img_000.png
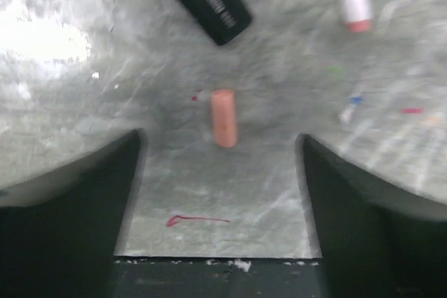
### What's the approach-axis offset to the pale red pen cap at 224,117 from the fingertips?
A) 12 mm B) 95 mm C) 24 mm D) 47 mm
C

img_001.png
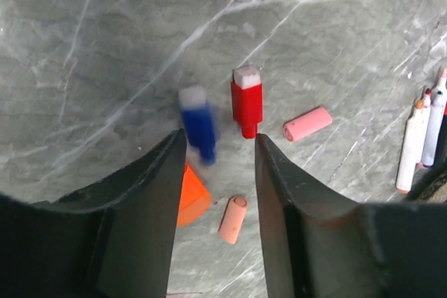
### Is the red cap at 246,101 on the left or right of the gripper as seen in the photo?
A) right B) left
A

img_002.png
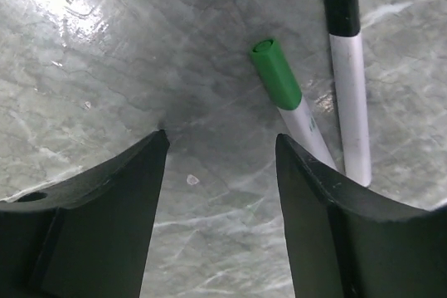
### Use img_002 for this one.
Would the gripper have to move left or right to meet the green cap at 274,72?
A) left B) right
B

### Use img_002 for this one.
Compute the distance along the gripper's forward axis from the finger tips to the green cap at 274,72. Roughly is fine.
11 mm

